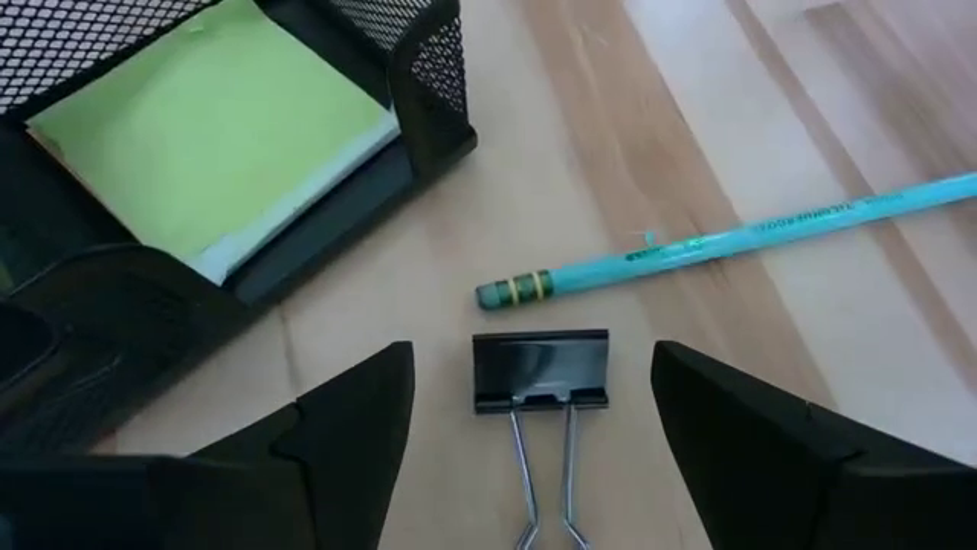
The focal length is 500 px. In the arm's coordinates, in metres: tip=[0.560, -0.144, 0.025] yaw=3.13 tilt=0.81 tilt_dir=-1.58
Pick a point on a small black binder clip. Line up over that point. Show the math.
Small black binder clip: at (538, 372)
Spot straight below the gripper: (533, 384)
Offset right in the image ~ 0.001 m
Offset up in the image ~ 0.003 m
Image right, in the arm's axes = (cos(yaw), sin(yaw)) = (cos(3.13), sin(3.13)) = (-1.000, 0.012)
Image up, in the arm's axes = (-sin(yaw), cos(yaw)) = (-0.012, -1.000)
Move = offset right * image right + offset up * image up = 0.001 * (-1.000, 0.012) + 0.003 * (-0.012, -1.000) = (-0.001, -0.003) m
Target = tip + move = (0.560, -0.144) + (-0.001, -0.003) = (0.559, -0.147) m
Length of the move = sqrt((-0.001)**2 + (-0.003)**2) = 0.003 m
Lined up already (within 0.02 m)? 0.003 < 0.02, so yes
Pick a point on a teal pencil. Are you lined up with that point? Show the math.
Teal pencil: at (733, 242)
Spot straight below the gripper: (533, 384)
Offset right in the image ~ 0.057 m
Offset up in the image ~ 0.039 m
Image right, in the arm's axes = (cos(yaw), sin(yaw)) = (cos(3.13), sin(3.13)) = (-1.000, 0.012)
Image up, in the arm's axes = (-sin(yaw), cos(yaw)) = (-0.012, -1.000)
Move = offset right * image right + offset up * image up = 0.057 * (-1.000, 0.012) + 0.039 * (-0.012, -1.000) = (-0.057, -0.038) m
Target = tip + move = (0.560, -0.144) + (-0.057, -0.038) = (0.503, -0.182) m
Length of the move = sqrt((-0.057)**2 + (-0.038)**2) = 0.069 m
Lined up (within 0.02 m)? 0.069 >= 0.02, so no
